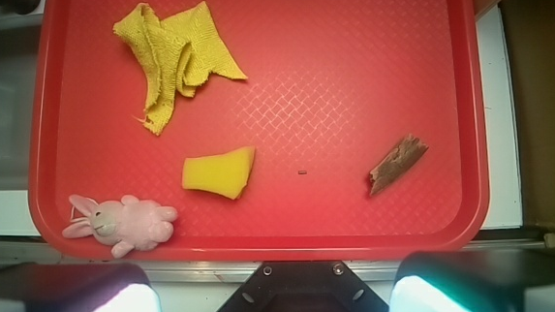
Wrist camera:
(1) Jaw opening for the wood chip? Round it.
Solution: Approx. 2 cm
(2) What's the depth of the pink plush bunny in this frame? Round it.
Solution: Approx. 26 cm
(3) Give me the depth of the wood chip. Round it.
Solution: Approx. 27 cm
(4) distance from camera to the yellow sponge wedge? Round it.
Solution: Approx. 27 cm
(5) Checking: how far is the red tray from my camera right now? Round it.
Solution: Approx. 29 cm
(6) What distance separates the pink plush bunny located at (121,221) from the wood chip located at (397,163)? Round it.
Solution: Approx. 24 cm
